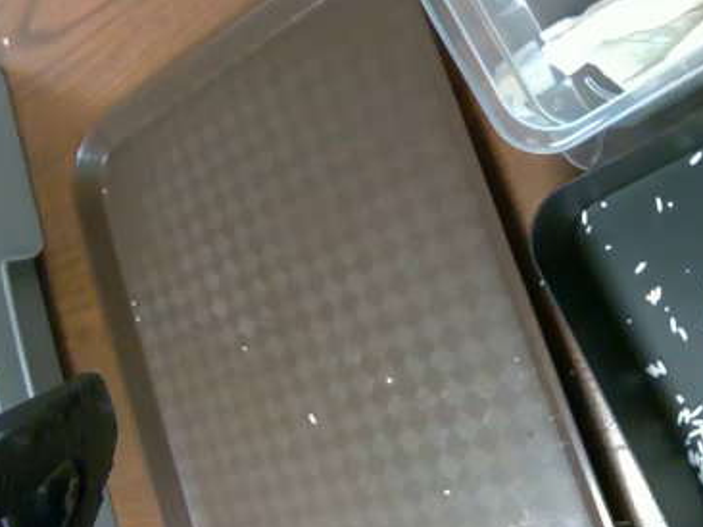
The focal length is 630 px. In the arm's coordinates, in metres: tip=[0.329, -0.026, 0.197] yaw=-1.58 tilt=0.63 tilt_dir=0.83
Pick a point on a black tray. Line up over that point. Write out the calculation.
Black tray: at (630, 302)
Spot straight below the gripper: (636, 273)
Error right in the image ≈ -0.002 m
Error up in the image ≈ -0.013 m
Image right, in the arm's axes = (cos(yaw), sin(yaw)) = (cos(-1.58), sin(-1.58)) = (-0.009, -1.000)
Image up, in the arm's axes = (-sin(yaw), cos(yaw)) = (1.000, -0.009)
Move = error right × image right + error up × image up = -0.002 × (-0.009, -1.000) + (-0.013) × (1.000, -0.009) = (-0.013, 0.002) m
New position = tip + move = (0.329, -0.026) + (-0.013, 0.002) = (0.316, -0.024) m
Length of the move = √((-0.013)² + 0.002²) = 0.013 m
Lined up to begin with (within 0.02 m)? 0.013 < 0.02, so yes
